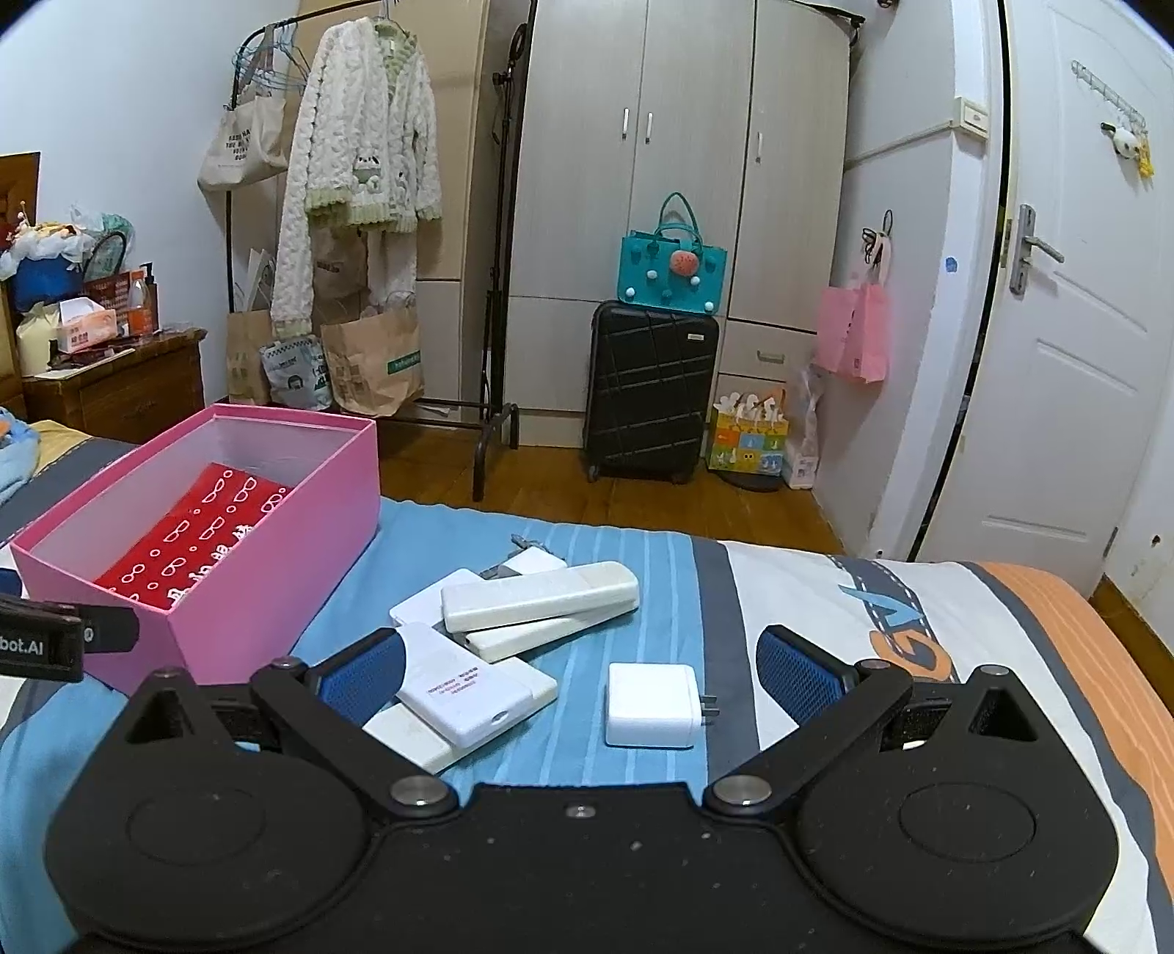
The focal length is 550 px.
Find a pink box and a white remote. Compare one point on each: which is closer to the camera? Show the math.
Pink box: pixel (242, 617), depth ≈ 27.6 cm
White remote: pixel (569, 591), depth ≈ 37.9 cm
Depths: 27.6 < 37.9
Closer to the camera: pink box
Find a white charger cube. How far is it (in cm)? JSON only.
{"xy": [654, 704], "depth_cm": 29.1}
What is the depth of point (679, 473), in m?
1.708
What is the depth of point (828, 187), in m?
1.477
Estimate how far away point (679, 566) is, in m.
0.469
